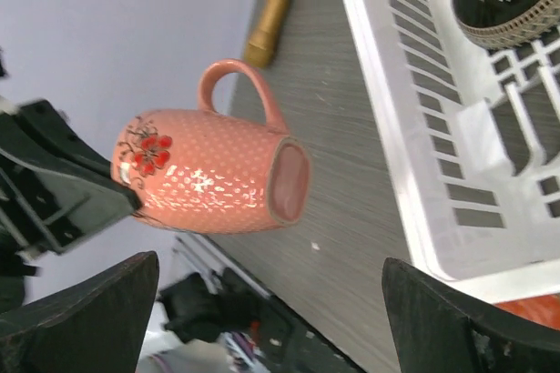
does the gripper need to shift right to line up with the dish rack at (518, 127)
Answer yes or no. yes
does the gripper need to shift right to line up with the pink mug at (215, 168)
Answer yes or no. no
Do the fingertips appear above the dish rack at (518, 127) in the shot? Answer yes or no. No.
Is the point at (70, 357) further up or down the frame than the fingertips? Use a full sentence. The point at (70, 357) is further down in the frame.
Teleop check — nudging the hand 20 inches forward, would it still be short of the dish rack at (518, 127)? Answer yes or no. no
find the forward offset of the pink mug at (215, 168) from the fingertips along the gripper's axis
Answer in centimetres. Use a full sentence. Depth-wise, along the approach, the pink mug at (215, 168) lies in front of the fingers by 7.5 centimetres.
